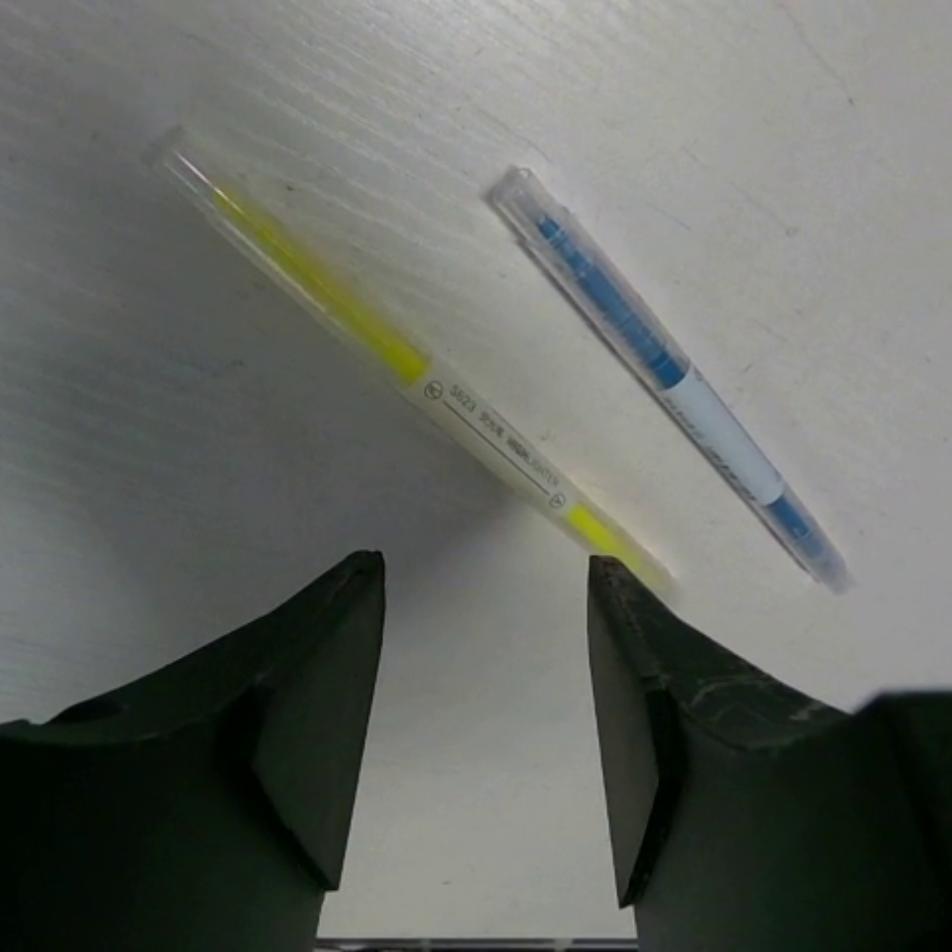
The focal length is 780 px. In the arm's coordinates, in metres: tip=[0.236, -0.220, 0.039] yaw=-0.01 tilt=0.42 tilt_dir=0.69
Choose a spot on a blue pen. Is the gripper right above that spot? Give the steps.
Blue pen: at (546, 227)
Where the gripper would land: (447, 494)
Error right in the image ≈ 0.018 m
Error up in the image ≈ 0.058 m
Image right, in the arm's axes = (cos(yaw), sin(yaw)) = (cos(-0.01), sin(-0.01)) = (1.000, -0.010)
Image up, in the arm's axes = (-sin(yaw), cos(yaw)) = (0.010, 1.000)
Move = error right × image right + error up × image up = 0.018 × (1.000, -0.010) + 0.058 × (0.010, 1.000) = (0.019, 0.058) m
Target = tip + move = (0.236, -0.220) + (0.019, 0.058) = (0.255, -0.162) m
Length of the move = √(0.019² + 0.058²) = 0.061 m
Lined up (within 0.02 m)? 0.061 ≥ 0.02, so no
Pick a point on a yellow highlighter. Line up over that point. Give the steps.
Yellow highlighter: at (421, 377)
Where the gripper would land: (447, 494)
Error right in the image ≈ -0.004 m
Error up in the image ≈ 0.029 m
Image right, in the arm's axes = (cos(yaw), sin(yaw)) = (cos(-0.01), sin(-0.01)) = (1.000, -0.010)
Image up, in the arm's axes = (-sin(yaw), cos(yaw)) = (0.010, 1.000)
Move = error right × image right + error up × image up = -0.004 × (1.000, -0.010) + 0.029 × (0.010, 1.000) = (-0.004, 0.029) m
Target = tip + move = (0.236, -0.220) + (-0.004, 0.029) = (0.232, -0.191) m
Length of the move = √((-0.004)² + 0.029²) = 0.029 m
Already lined up (within 0.02 m)? 0.029 ≥ 0.02, so no
